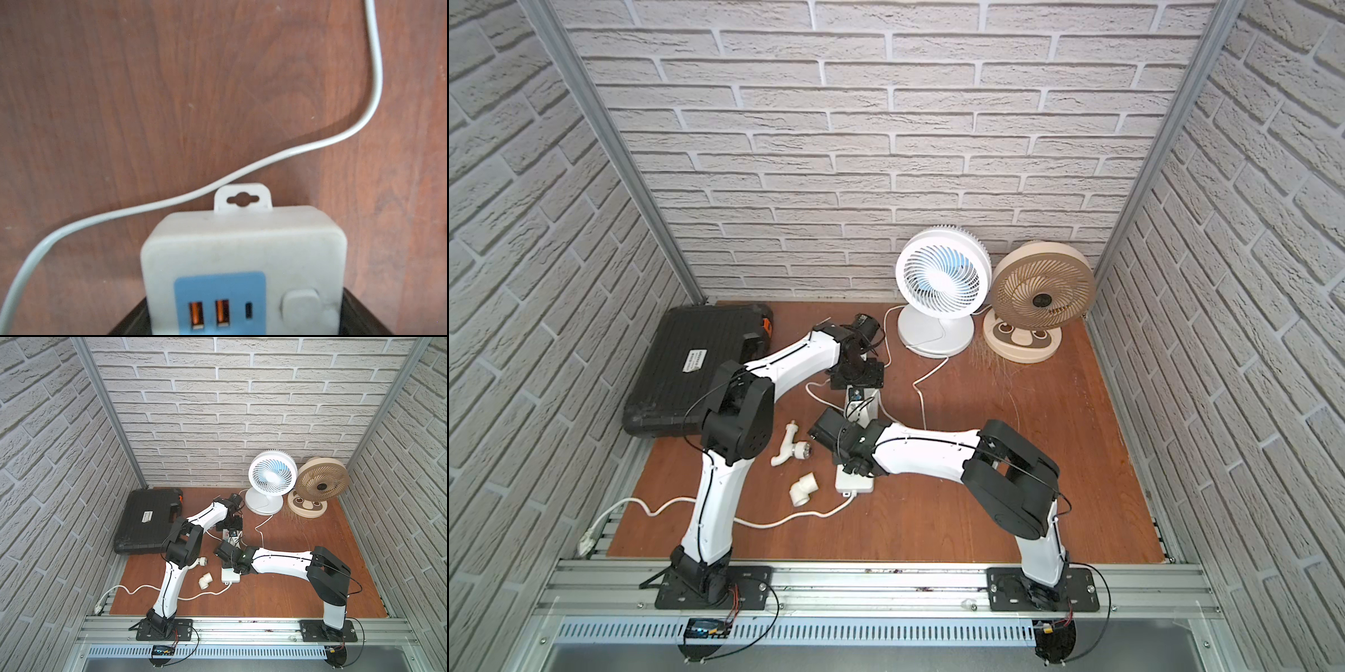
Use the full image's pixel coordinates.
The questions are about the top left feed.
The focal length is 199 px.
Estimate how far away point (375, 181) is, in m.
0.104
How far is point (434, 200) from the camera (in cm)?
11.1
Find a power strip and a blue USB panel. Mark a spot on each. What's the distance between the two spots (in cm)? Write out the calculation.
Power strip: at (243, 243), depth: about 6.6 cm
Blue USB panel: at (220, 286), depth: about 6.7 cm
Gap in the image plane: about 1.6 cm
Depth gap = 6.7 - 6.6 = 0.1 cm
Straight-line distance = sqrt(gap in the image plane^2 + depth gap^2) = sqrt(1.6^2 + 0.1^2) = 1.6 cm
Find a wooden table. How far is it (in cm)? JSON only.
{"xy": [123, 92], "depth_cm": 8.3}
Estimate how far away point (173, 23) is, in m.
0.080
